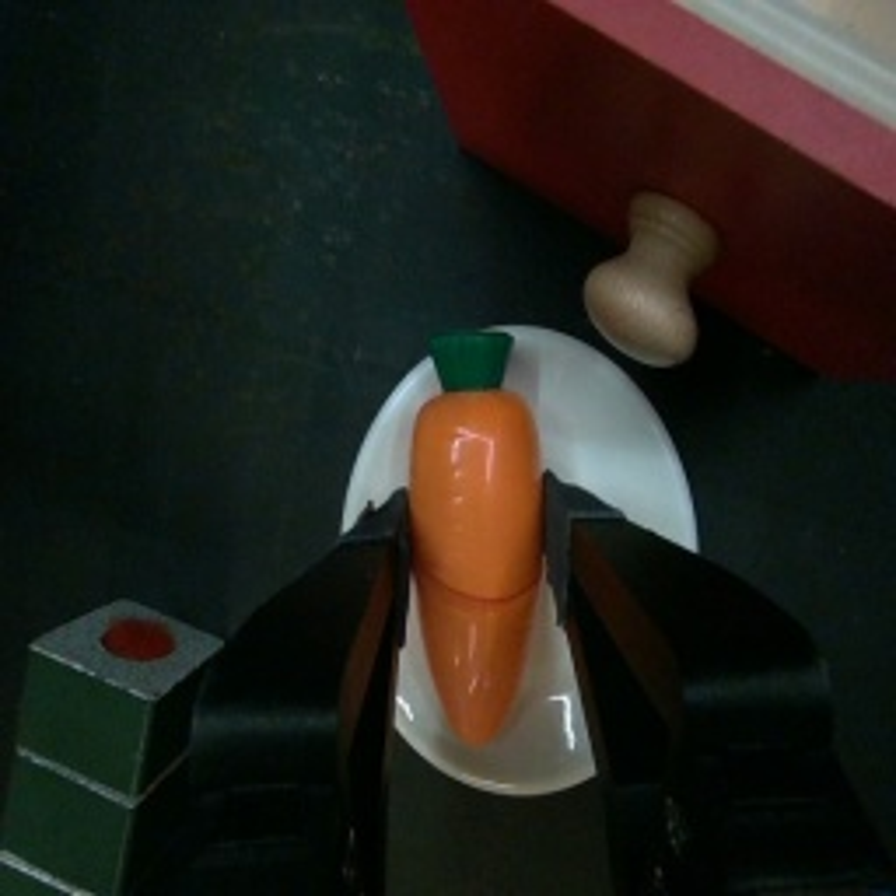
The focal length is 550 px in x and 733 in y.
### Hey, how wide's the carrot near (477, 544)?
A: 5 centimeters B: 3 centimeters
B

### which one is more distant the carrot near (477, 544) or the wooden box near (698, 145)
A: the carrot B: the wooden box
A

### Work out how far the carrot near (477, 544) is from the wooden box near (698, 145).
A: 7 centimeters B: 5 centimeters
A

